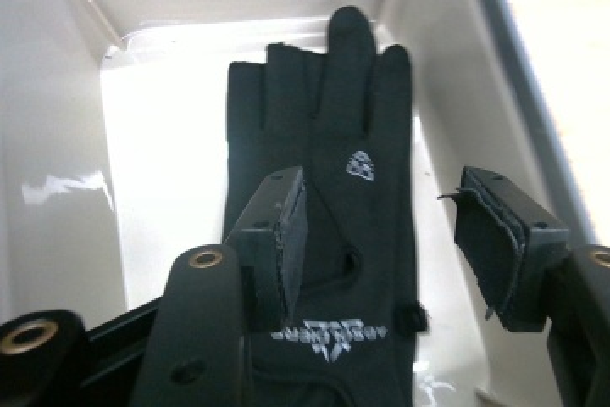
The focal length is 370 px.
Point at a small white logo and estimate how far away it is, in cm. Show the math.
Pixel: (324, 334)
Opposite edges: (329, 322), (330, 362)
Size in pixels = √((330 − 329)² + (362 − 322)²) = 40 px
Physical size ≈ 1.8 cm
Depth = focal length × physical size ÷ size in pixels = 370 × 1.8 ÷ 40 = 16.6 cm
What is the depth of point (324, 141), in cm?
19.9
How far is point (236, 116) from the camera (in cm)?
20.0
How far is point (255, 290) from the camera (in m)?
0.080
